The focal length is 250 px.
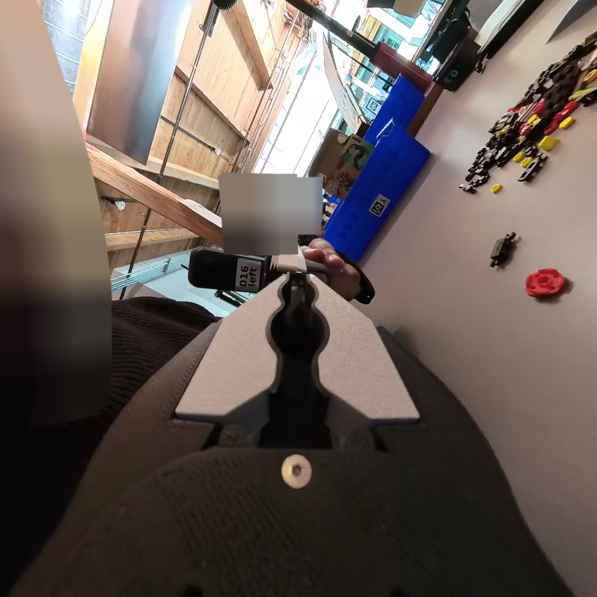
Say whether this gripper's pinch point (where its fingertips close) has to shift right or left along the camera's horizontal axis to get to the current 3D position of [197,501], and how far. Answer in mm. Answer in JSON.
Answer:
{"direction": "left", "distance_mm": 18}

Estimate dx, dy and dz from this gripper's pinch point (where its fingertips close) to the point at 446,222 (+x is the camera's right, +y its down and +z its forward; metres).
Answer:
(0.176, -0.076, 0.146)

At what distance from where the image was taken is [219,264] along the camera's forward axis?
0.280 metres

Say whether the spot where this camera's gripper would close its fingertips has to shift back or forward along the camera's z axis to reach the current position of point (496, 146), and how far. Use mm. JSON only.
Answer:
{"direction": "forward", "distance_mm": 114}

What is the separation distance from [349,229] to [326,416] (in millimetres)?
549

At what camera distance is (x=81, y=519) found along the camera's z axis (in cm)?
4.7

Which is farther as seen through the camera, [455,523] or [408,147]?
[408,147]

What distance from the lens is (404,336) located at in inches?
10.05

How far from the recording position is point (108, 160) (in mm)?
2014

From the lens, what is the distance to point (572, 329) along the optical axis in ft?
0.402

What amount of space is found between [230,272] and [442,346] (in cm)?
22.2

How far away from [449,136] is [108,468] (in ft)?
1.996

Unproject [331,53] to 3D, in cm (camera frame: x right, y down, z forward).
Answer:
(14.8, -108.6, 111.0)

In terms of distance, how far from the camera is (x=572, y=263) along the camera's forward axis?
139mm

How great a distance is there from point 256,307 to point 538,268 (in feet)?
0.578

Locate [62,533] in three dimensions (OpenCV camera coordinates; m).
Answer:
(-0.043, 0.042, 0.045)

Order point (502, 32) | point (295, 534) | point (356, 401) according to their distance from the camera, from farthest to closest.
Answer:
point (502, 32) → point (356, 401) → point (295, 534)

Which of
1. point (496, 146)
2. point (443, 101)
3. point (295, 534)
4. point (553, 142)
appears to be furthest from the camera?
point (443, 101)

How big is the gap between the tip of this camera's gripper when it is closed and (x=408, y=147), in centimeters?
49.9

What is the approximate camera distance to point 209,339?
8.8 centimetres

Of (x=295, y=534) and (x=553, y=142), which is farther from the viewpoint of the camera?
(x=553, y=142)

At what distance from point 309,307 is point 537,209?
19.0 cm

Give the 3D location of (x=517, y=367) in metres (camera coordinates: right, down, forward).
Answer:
(0.120, 0.038, 0.137)

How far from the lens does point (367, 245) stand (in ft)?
1.934

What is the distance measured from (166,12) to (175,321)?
8.931 ft

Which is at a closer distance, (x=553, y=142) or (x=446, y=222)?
(x=553, y=142)

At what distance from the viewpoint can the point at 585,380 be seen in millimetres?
108
